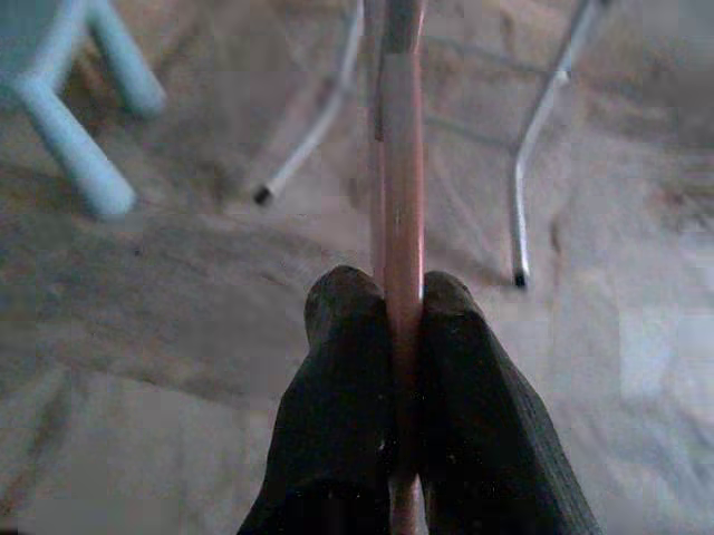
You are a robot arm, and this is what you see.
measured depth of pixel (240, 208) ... 84 centimetres
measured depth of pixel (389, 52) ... 8 centimetres
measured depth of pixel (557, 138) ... 99 centimetres
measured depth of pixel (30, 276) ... 79 centimetres
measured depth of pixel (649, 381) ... 78 centimetres
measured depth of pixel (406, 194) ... 8 centimetres
